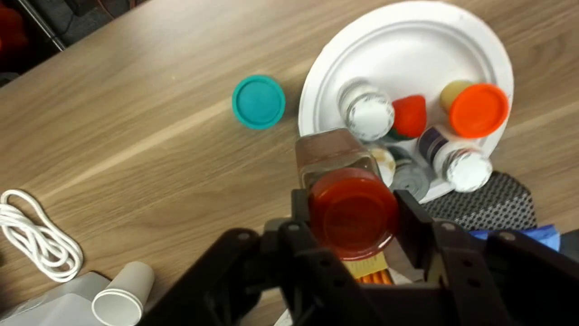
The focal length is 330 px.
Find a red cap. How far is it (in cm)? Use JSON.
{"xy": [353, 200], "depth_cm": 15.2}
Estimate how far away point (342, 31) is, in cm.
31.6
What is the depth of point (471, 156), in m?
0.297
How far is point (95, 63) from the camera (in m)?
0.357
